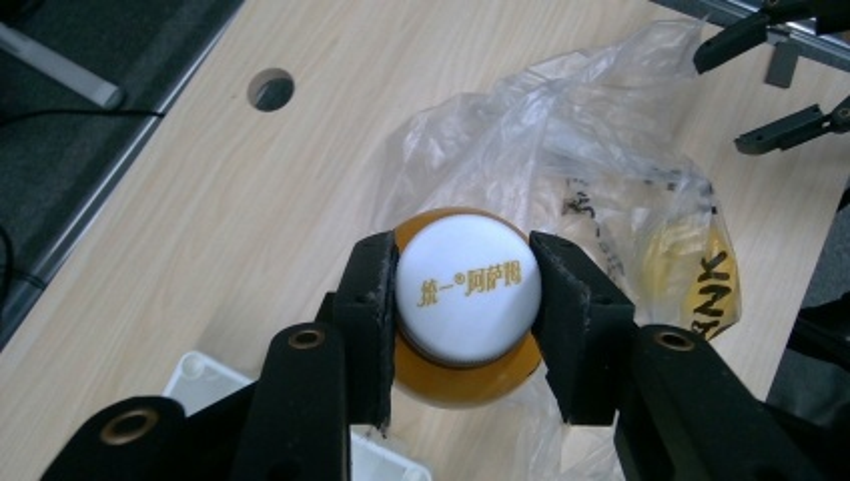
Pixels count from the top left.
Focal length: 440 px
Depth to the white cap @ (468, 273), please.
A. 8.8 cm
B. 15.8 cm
A
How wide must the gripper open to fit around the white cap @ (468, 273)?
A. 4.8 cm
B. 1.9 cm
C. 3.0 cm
C
